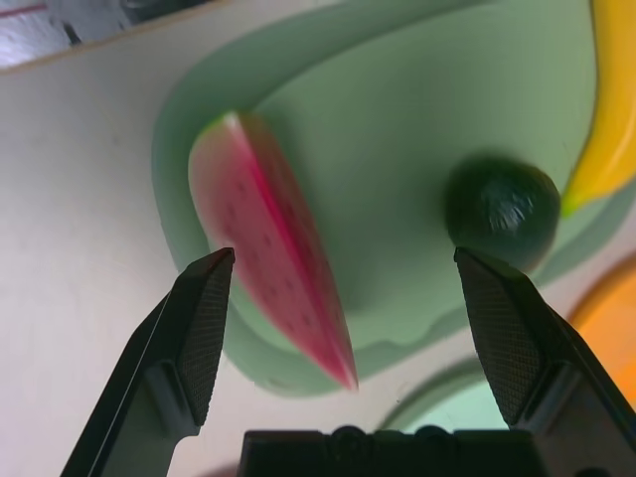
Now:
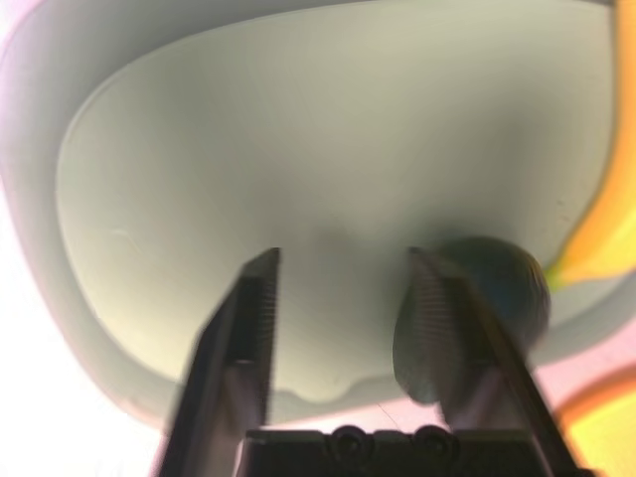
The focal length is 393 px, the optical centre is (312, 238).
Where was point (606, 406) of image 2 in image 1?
[611, 294]
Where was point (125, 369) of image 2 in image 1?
[260, 356]
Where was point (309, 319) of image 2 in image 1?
[396, 279]
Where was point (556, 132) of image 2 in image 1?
[557, 91]
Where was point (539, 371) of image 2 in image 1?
[562, 279]
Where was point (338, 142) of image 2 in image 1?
[405, 134]
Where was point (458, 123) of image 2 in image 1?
[489, 100]
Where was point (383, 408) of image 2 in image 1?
[455, 337]
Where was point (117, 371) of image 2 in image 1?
[254, 359]
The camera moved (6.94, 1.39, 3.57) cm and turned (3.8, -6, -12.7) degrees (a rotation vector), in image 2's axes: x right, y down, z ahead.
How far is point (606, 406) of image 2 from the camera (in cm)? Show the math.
In image 1: (611, 294)
Lens distortion: small
Corrected for the turn = (611, 294) rotated by (-3.8, 6, 12.7) degrees = (662, 404)
Disparity in x = 662 - 606 = 56 px
Pixels from centre = 662 - 312 = 350 px
Depth = (focal length × move right - pixels from centre × move ahead) / disparity = (393 × 6.94 - 350 × 3.57) / 56 = (2727.42 - 1249.5) / 56 = 1477.92 / 56 = 26.4 cm
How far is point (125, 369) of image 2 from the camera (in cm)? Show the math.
In image 1: (260, 356)
Lens distortion: small
Corrected for the turn = (260, 356) rotated by (-3.8, 6, 12.7) degrees = (273, 373)
Disparity in x = 273 - 125 = 148 px
Pixels from centre = 273 - 312 = -39 px
Depth = (focal length × move right - pixels from centre × move ahead) / disparity = (393 × 6.94 - (-39) × 3.57) / 148 = (2727.42 - (-139.23)) / 148 = 2866.65 / 148 = 19.4 cm
